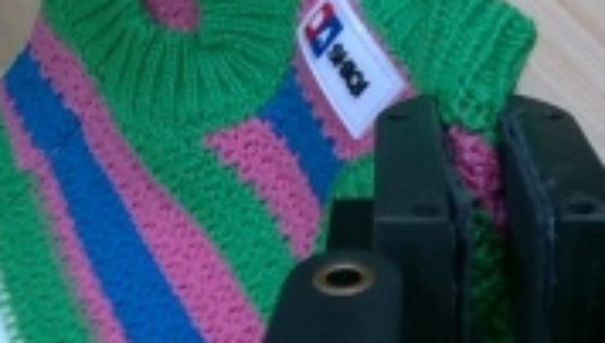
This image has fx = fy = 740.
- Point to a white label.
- (344, 59)
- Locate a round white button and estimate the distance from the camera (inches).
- Round white button not found
